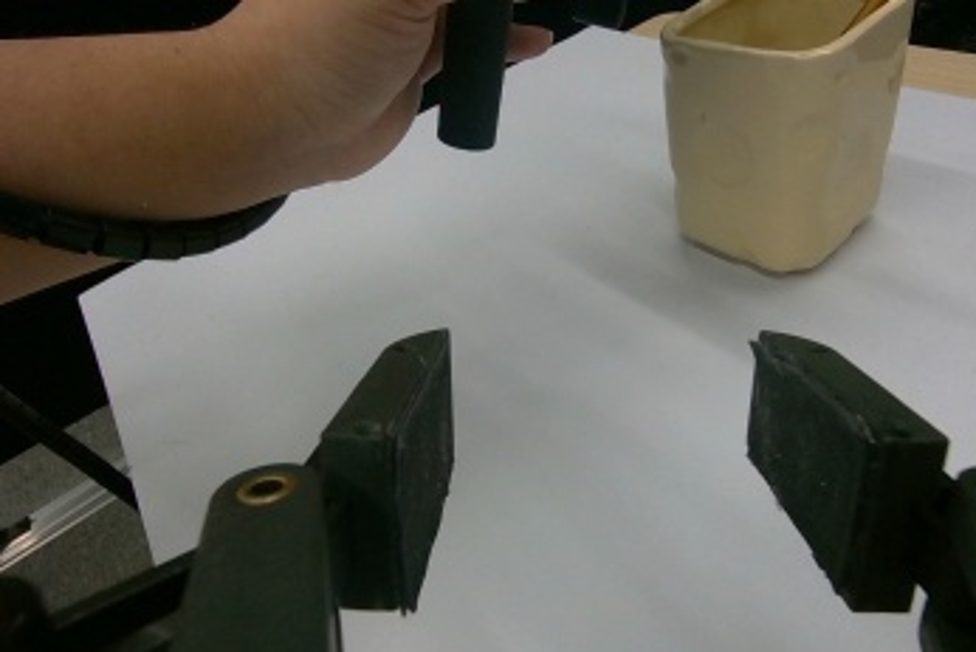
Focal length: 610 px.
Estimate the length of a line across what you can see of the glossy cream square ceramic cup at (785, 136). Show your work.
Physical size ≈ 9.5 cm
Endpoints: (669, 136), (889, 136)
Size in the image = 889 - 669 = 220 px
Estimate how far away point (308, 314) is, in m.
0.357
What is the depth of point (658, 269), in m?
0.319
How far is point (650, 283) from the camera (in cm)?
31.4
